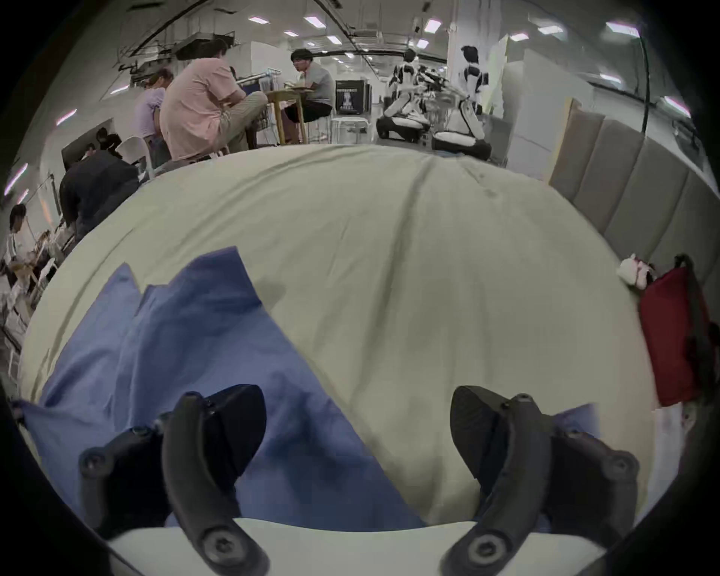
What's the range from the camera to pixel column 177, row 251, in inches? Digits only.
8.1

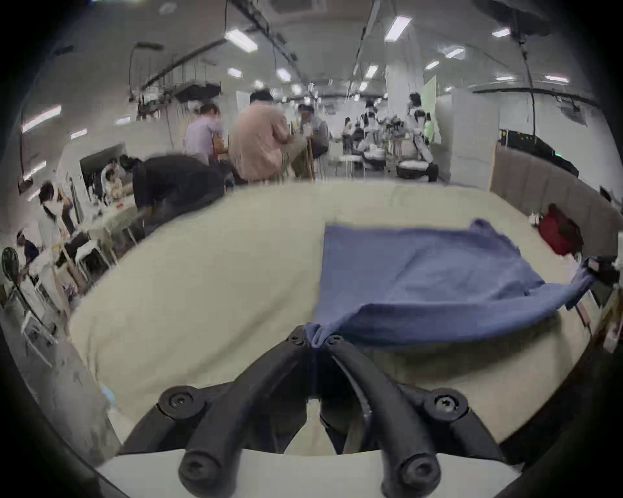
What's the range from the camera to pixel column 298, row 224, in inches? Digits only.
21.5

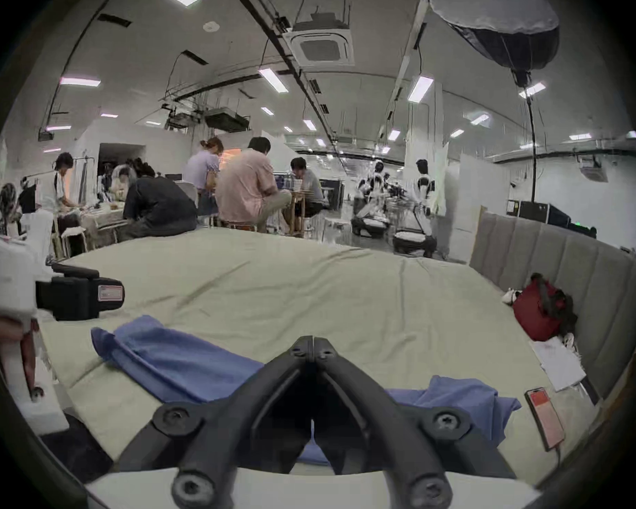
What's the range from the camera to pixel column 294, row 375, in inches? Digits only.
2.9

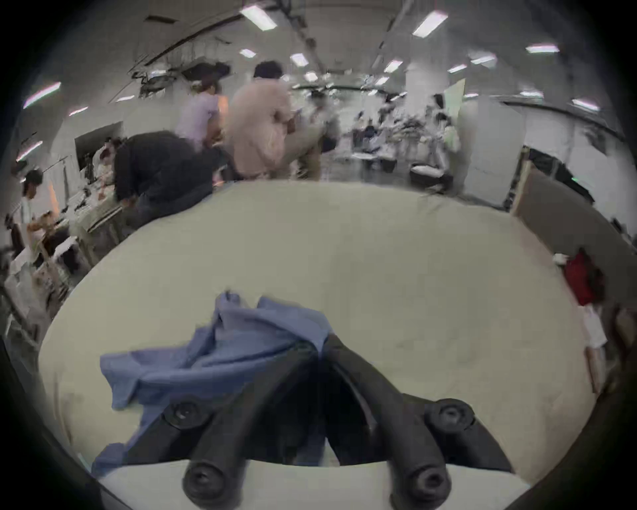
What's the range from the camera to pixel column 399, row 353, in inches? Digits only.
9.5

